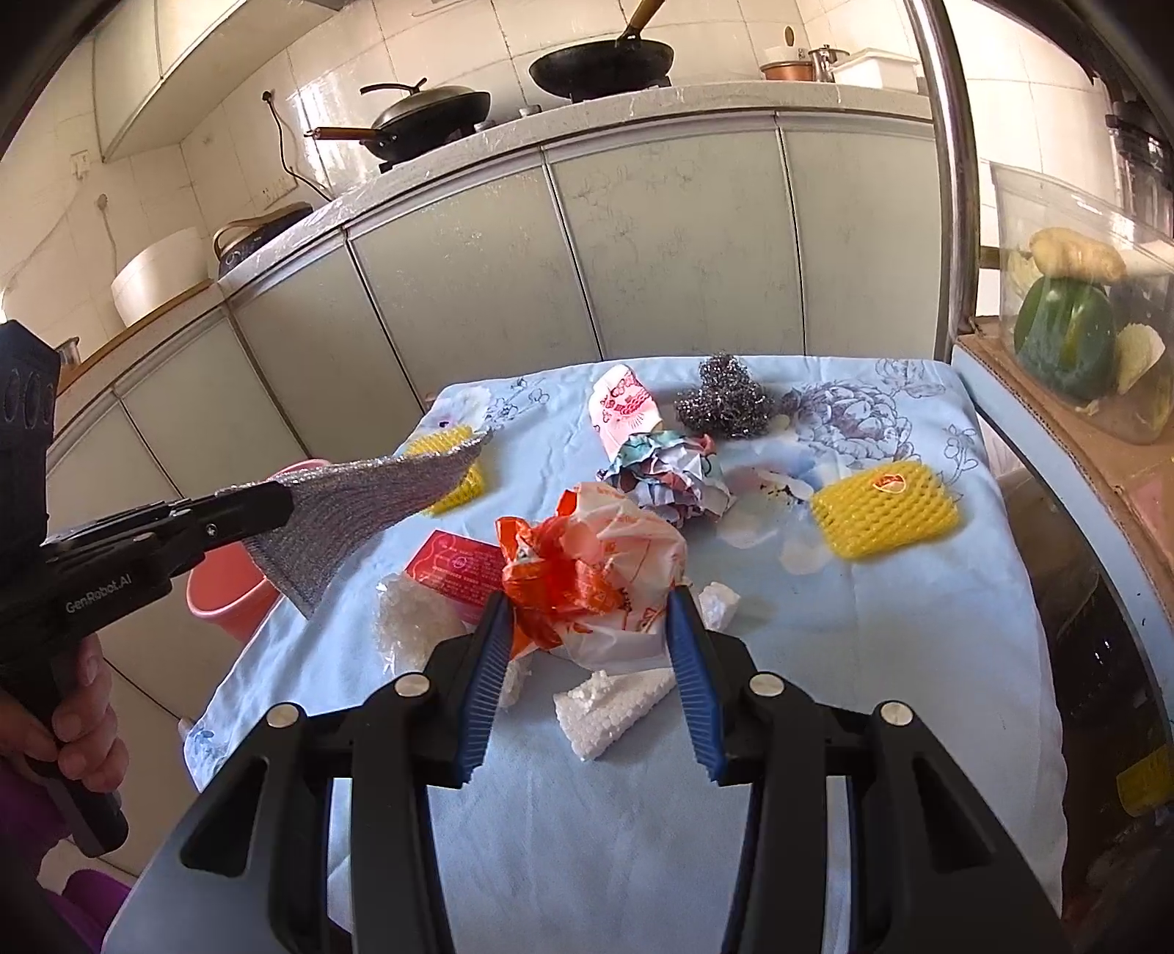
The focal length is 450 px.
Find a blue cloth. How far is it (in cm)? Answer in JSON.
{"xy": [560, 853], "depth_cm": 13.7}
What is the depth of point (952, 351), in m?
0.296
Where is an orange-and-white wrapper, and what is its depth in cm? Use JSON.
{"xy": [588, 577], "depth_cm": 11.6}
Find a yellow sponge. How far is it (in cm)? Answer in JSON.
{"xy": [894, 505], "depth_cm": 19.8}
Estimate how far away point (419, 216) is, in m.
0.648
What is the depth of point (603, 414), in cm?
34.0
